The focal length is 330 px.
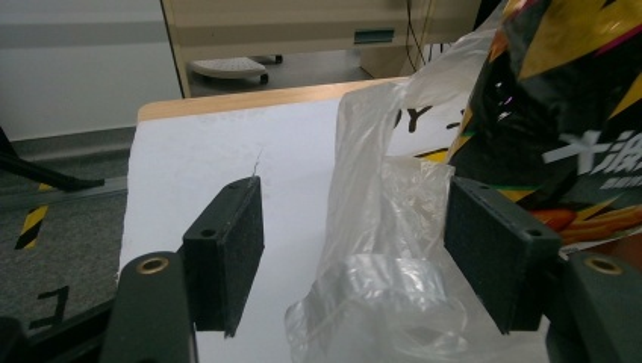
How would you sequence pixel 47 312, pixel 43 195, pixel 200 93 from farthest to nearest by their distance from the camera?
pixel 200 93 → pixel 43 195 → pixel 47 312

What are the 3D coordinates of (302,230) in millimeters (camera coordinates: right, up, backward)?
(-17, -42, -285)

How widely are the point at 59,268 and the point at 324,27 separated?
50.75 inches

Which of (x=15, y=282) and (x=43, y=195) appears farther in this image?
(x=43, y=195)

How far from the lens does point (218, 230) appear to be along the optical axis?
0.231ft

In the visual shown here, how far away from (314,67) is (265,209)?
1.917 meters

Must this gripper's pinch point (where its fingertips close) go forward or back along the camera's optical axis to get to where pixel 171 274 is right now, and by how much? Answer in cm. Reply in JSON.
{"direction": "back", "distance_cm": 5.2}

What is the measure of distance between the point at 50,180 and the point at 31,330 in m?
0.496

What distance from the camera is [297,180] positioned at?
0.340 m

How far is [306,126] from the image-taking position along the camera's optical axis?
425 mm

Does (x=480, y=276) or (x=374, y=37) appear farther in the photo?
(x=374, y=37)

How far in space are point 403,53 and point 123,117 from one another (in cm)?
134.8

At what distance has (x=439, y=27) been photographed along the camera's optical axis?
1.576 m

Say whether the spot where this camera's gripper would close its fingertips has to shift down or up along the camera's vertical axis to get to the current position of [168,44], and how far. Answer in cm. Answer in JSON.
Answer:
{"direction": "up", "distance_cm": 52.3}

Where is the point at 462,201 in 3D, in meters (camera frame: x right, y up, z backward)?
(0.040, -0.006, -0.094)

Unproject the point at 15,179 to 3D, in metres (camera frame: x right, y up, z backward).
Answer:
(-1.093, 0.010, -1.165)

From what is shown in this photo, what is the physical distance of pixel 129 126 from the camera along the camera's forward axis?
4.386 ft

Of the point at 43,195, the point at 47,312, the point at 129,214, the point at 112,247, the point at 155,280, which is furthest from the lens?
the point at 43,195

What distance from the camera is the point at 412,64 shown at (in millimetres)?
1674

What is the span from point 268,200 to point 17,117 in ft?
4.455

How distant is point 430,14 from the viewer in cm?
151.6

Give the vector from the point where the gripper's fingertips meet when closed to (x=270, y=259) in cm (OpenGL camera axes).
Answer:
(-5.0, -5.4, -14.7)

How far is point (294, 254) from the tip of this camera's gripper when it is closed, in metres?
0.163

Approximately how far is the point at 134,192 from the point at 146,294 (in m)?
0.294

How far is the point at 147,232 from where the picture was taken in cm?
27.5

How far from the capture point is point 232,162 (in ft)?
1.165

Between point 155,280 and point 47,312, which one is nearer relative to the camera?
point 155,280
